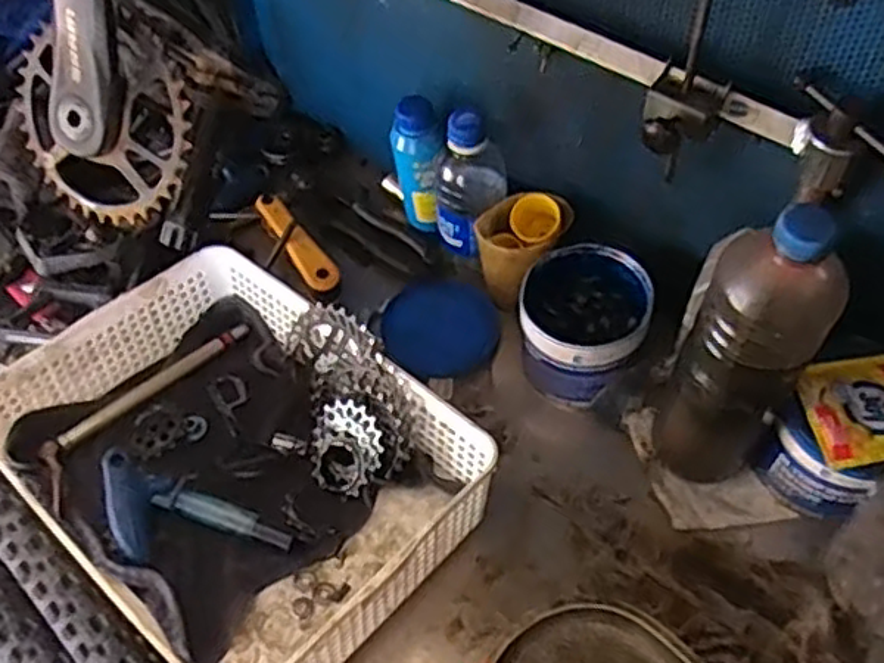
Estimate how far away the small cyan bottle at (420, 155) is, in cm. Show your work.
Edges: (410, 95), (427, 232)
Real span across the view ~ 12.4 cm
Apparent span = sqrt((427 - 410)**2 + (232 - 95)**2) = 138 px
Focal length ~ 850 px
Distance = focal length * real span / apparent span = 850 * 12.4 / 138 = 76.4 cm
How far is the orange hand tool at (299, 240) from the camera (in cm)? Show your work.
Edges: (258, 198), (333, 290)
Real span across the view ~ 11.1 cm
Apparent span = sqrt((333 - 258)**2 + (290 - 198)**2) = 119 px
Distance = focal length * real span / apparent span = 850 * 11.1 / 119 = 79.3 cm
